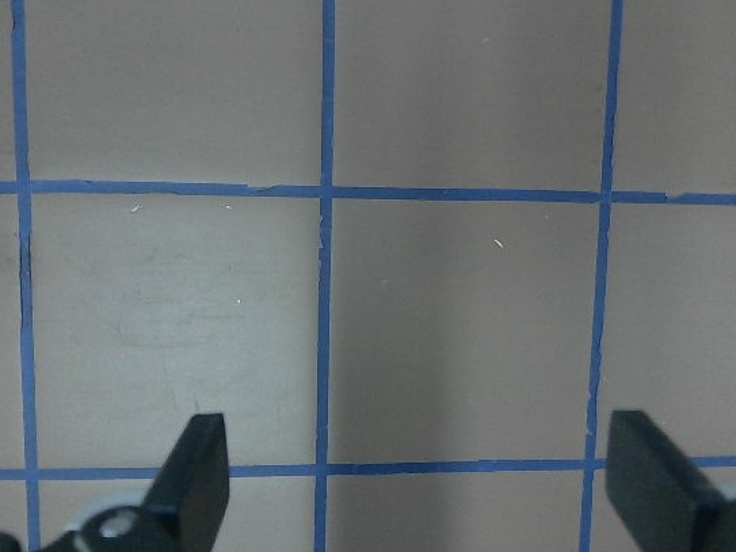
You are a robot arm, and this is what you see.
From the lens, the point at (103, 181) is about 504 millimeters away.
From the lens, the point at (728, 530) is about 98 millimeters away.
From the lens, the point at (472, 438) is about 554 millimeters away.
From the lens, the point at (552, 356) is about 552 millimeters away.
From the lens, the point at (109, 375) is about 521 millimeters away.
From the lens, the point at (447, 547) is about 563 millimeters away.
